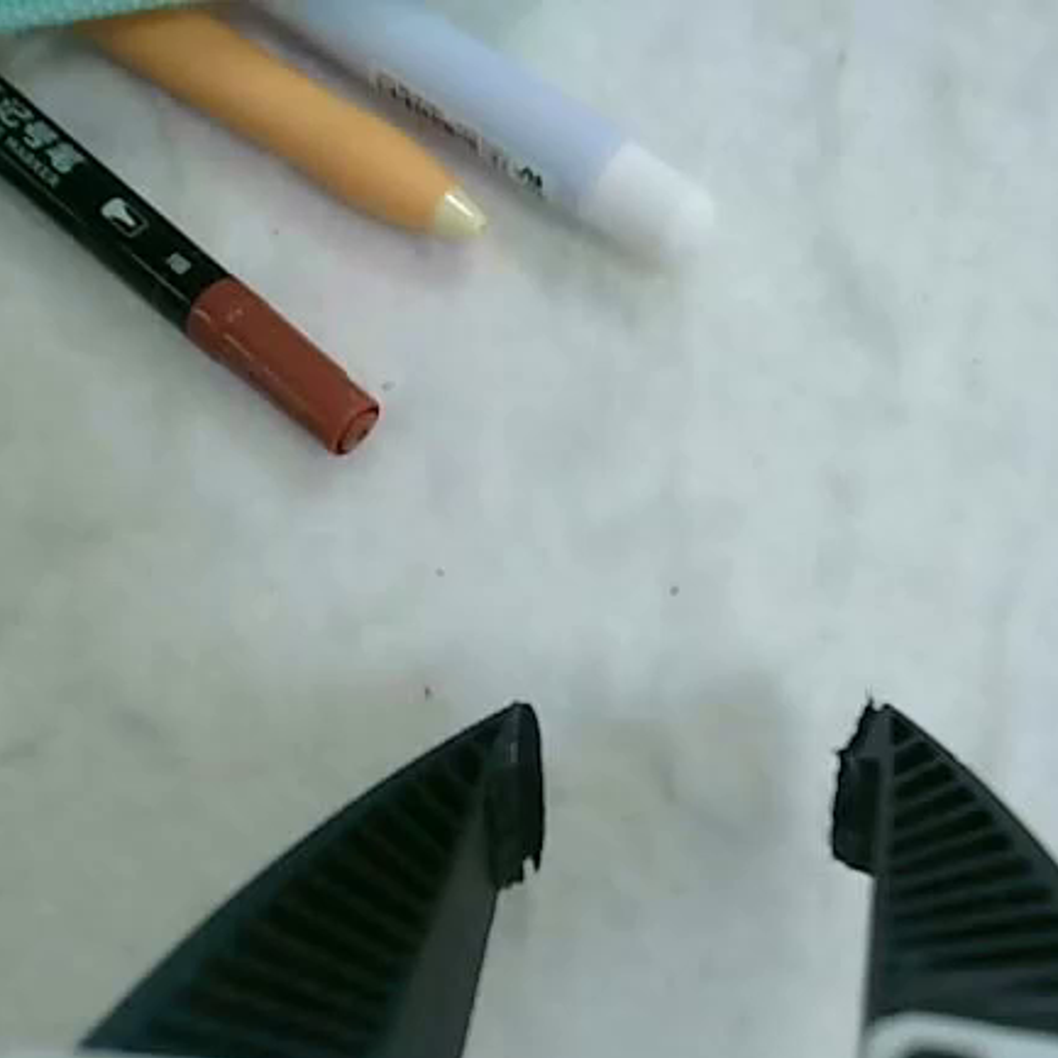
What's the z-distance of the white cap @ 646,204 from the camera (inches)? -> 6
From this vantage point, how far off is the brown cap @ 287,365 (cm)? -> 15
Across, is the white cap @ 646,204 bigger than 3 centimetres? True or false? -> false
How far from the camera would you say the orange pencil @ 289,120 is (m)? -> 0.16
